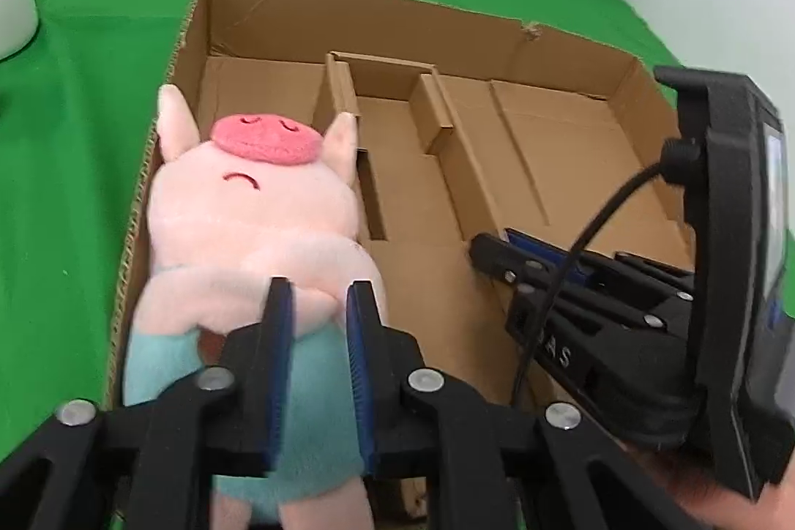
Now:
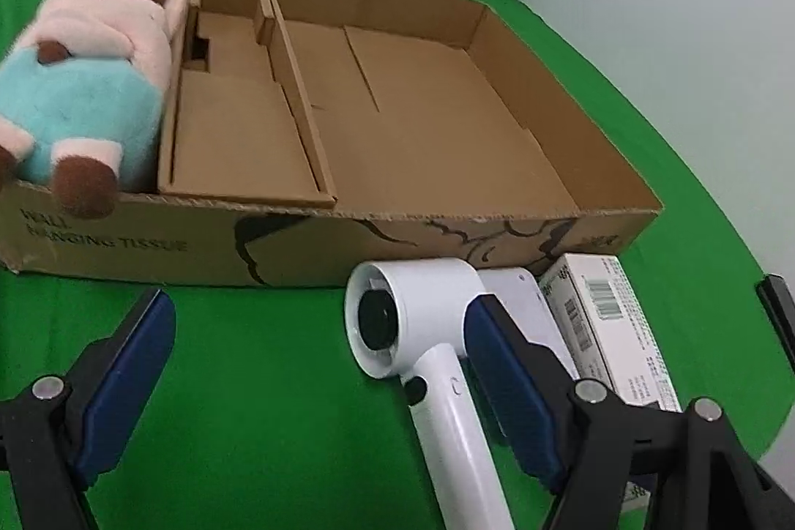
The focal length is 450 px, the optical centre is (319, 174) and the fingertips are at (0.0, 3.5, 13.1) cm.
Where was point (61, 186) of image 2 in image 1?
out of view
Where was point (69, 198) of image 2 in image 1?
out of view
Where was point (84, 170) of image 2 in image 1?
out of view
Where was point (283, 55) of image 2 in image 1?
[473, 187]
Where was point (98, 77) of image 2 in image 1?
[318, 399]
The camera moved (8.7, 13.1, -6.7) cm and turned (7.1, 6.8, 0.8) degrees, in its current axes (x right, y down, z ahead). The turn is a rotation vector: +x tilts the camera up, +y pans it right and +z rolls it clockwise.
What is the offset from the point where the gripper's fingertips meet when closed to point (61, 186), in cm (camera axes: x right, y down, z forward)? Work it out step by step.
Same point in image 1: out of view, so can't triangulate
Estimated depth: about 14.3 cm
Right of the camera: about -9.3 cm
Down from the camera: about 0.4 cm
From the fingertips = (right, down, depth) - fingertips = (-9.3, 0.4, 14.3) - (0.0, 3.5, 13.1) = (-9.3, -3.1, 1.2) cm
Between the fingers? no
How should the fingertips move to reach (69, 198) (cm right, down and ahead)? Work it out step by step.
Same point in image 1: out of view, so can't triangulate
Estimated depth: about 14.3 cm
Right of the camera: about -9.0 cm
Down from the camera: about 0.9 cm
From the fingertips = (right, down, depth) - fingertips = (-9.0, 0.9, 14.3) - (0.0, 3.5, 13.1) = (-9.0, -2.6, 1.2) cm
Between the fingers? no
